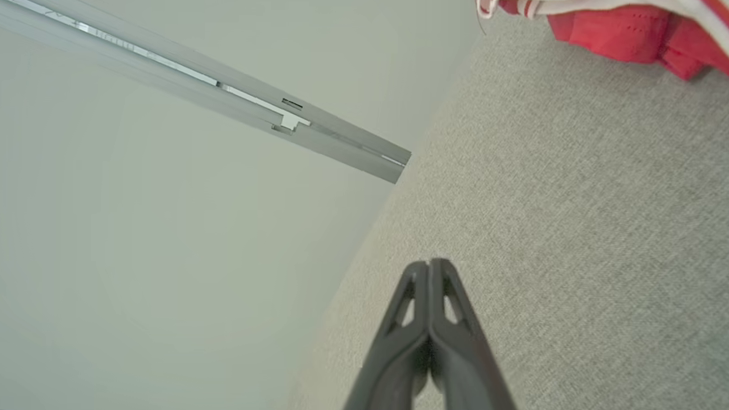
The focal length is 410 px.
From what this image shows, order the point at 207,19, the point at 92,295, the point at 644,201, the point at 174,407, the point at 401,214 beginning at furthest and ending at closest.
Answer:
the point at 174,407
the point at 92,295
the point at 207,19
the point at 401,214
the point at 644,201

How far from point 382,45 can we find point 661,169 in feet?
1.999

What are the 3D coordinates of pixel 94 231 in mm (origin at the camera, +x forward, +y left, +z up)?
(773, 471, -48)

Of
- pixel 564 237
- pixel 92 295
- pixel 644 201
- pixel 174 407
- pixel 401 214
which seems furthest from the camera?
pixel 174 407

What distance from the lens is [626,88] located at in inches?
7.03

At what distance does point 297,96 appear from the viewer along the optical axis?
2.378 ft

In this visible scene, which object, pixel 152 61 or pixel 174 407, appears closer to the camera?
pixel 152 61

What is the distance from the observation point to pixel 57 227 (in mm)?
757

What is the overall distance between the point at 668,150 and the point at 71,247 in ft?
2.957

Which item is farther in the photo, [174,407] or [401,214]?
[174,407]

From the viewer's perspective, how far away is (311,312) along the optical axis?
0.944 meters

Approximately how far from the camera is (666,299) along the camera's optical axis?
0.427 feet

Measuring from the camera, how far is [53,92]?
0.660 meters

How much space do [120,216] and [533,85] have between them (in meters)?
0.746

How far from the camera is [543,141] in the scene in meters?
0.220

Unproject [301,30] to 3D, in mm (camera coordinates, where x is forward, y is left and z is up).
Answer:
(676, 95, 270)

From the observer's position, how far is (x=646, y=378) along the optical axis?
0.127 m

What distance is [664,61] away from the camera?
16.1 cm

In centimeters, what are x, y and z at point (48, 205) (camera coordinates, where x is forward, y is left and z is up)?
(73.6, 52.0, -0.2)

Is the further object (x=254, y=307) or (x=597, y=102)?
(x=254, y=307)

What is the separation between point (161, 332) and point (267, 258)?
27.1cm

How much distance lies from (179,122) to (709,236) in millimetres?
728

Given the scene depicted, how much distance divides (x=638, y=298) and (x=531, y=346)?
0.180 ft
